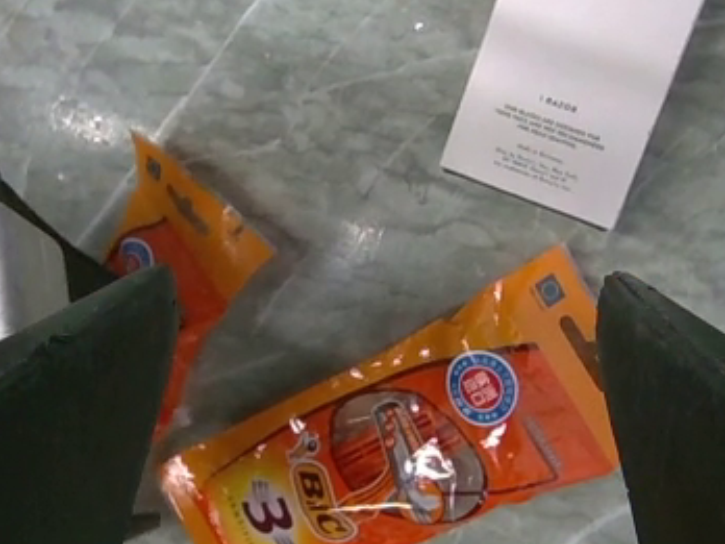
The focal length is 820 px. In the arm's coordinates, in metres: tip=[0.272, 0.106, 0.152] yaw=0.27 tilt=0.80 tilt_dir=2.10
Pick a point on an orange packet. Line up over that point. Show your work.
Orange packet: pixel (480, 415)
Spot straight below the gripper: (501, 195)
Gap right in the image ≈ -0.002 m
Gap up in the image ≈ -0.072 m
Image right, in the arm's axes = (cos(yaw), sin(yaw)) = (cos(0.27), sin(0.27)) = (0.964, 0.267)
Image up, in the arm's axes = (-sin(yaw), cos(yaw)) = (-0.267, 0.964)
Move = gap right * image right + gap up * image up = -0.002 * (0.964, 0.267) + (-0.072) * (-0.267, 0.964) = (0.017, -0.070) m
New position = tip + move = (0.272, 0.106) + (0.017, -0.070) = (0.289, 0.036) m
Length of the move = sqrt(0.017^2 + (-0.070)^2) = 0.072 m
Already lined up (within 0.02 m)? 0.072 >= 0.02, so no
